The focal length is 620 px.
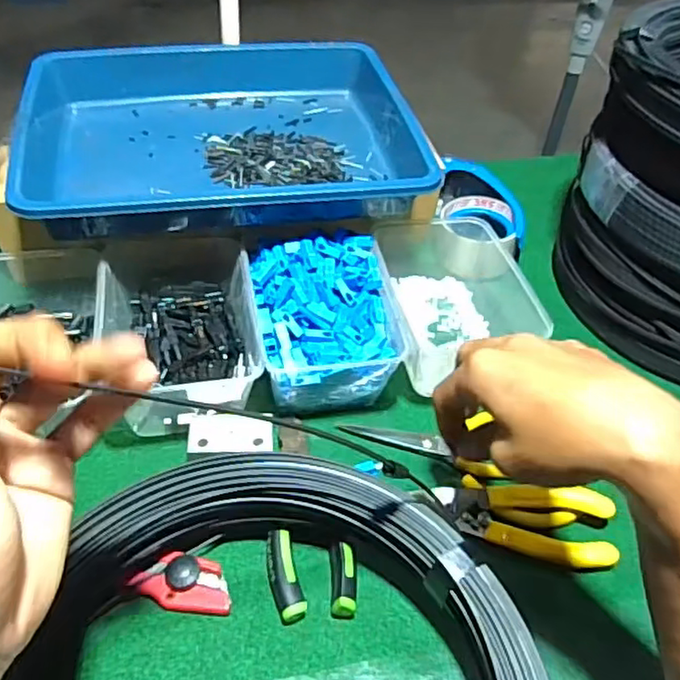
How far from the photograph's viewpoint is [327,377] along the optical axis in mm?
471

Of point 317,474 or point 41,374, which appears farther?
point 317,474

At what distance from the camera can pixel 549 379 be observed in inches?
11.41

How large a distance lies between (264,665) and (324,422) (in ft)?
0.623

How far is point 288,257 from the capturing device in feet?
1.728

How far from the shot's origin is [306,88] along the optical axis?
2.291ft

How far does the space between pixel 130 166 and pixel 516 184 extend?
47.0 cm

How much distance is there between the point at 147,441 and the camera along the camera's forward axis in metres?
0.480

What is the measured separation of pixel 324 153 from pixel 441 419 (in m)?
0.337

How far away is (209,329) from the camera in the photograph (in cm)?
53.6

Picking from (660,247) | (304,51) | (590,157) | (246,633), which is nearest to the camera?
(246,633)

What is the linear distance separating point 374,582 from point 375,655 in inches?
1.83

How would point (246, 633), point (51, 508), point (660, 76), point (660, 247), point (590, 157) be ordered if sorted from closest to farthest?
point (51, 508) < point (246, 633) < point (660, 76) < point (660, 247) < point (590, 157)

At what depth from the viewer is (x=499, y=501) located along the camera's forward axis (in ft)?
1.486

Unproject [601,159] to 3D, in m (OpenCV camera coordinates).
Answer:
(0.224, -0.154, 0.527)

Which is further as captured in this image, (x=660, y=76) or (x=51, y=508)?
(x=660, y=76)

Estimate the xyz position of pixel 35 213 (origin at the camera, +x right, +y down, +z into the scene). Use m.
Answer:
(-0.231, -0.096, 0.466)

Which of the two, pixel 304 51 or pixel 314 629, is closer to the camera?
pixel 314 629

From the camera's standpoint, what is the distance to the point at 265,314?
1.626 feet

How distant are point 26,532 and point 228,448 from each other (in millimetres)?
224

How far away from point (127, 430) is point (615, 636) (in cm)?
37.2

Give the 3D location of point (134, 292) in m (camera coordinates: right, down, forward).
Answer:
(-0.187, -0.043, 0.558)

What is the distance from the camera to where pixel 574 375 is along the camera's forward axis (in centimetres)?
29.0
